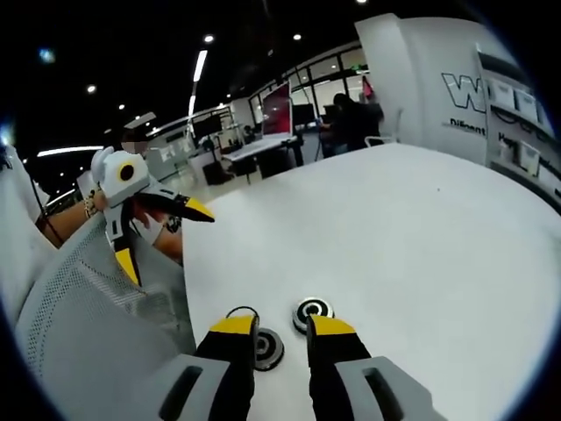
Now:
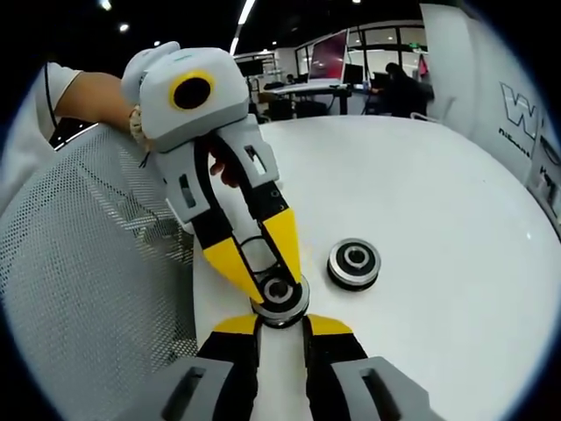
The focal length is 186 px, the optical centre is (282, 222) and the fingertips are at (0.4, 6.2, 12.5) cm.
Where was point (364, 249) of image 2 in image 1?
[317, 303]
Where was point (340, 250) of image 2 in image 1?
[300, 307]
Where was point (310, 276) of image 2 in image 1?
[281, 332]
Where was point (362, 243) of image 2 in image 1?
[317, 299]
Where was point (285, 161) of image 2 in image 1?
[249, 229]
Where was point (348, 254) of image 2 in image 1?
[305, 310]
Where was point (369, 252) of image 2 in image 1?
[322, 304]
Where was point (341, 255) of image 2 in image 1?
[300, 311]
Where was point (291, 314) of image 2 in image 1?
[270, 361]
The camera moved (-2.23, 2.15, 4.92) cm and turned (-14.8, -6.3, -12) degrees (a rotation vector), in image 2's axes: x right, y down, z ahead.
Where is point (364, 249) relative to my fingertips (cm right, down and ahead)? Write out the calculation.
Same point in image 1: (317, 303)
Lens distortion: too large to triangulate
Estimated depth ≈ 13.6 cm
Right of the camera ≈ 6.4 cm
Down from the camera ≈ 2.1 cm
Offset = (right, down, depth) - fingertips = (6.4, 2.1, 13.6) - (0.4, 6.2, 12.5) = (6.0, -4.1, 1.1) cm
Is that point where the fingertips would close? no
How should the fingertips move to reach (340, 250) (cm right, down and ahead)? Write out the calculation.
Same point in image 1: (300, 307)
Lens distortion: too large to triangulate
Estimated depth ≈ 14.0 cm
Right of the camera ≈ 4.5 cm
Down from the camera ≈ 2.2 cm
Offset = (right, down, depth) - fingertips = (4.5, 2.2, 14.0) - (0.4, 6.2, 12.5) = (4.1, -4.0, 1.5) cm
Is that point where the fingertips would close? no
